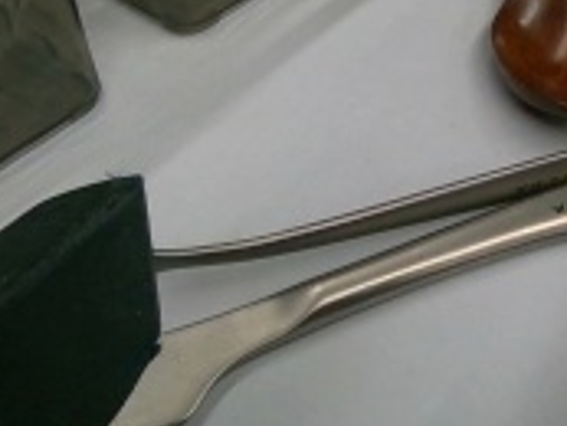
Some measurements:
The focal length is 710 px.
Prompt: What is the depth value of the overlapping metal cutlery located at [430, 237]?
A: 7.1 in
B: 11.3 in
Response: A

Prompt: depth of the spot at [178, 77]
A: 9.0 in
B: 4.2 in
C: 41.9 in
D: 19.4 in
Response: A

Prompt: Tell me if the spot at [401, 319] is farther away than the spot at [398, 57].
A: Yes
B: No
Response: B

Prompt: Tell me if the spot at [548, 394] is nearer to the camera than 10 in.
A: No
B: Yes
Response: B

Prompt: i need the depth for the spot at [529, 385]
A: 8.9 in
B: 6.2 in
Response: B

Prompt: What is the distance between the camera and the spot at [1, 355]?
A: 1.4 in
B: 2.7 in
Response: B

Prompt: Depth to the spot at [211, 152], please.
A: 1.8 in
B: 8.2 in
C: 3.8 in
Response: B

